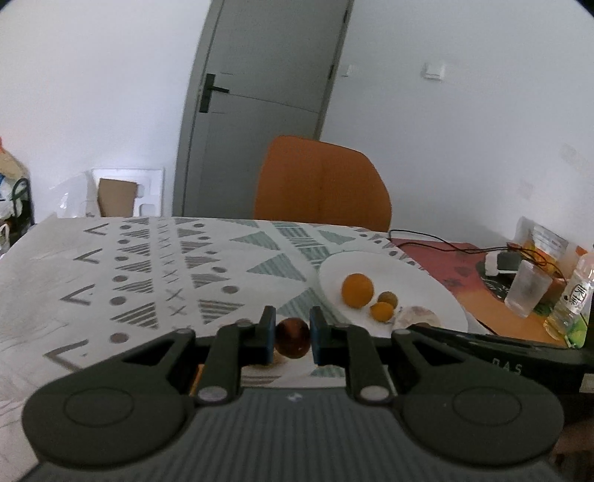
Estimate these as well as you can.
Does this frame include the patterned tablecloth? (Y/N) Y
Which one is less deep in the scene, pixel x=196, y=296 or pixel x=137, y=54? pixel x=196, y=296
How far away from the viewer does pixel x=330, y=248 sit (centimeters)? 47
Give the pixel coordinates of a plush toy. No plush toy in this image
